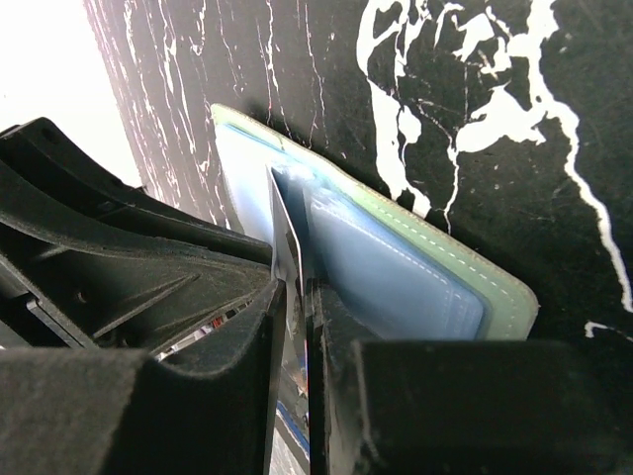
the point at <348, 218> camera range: 116 millimeters
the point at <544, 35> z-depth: 63 millimeters
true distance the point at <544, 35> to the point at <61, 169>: 171 millimeters
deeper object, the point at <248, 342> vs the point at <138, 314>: The point at <138, 314>
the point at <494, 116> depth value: 75 millimeters
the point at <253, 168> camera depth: 162 millimeters
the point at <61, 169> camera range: 158 millimeters
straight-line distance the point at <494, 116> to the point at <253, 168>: 106 millimeters
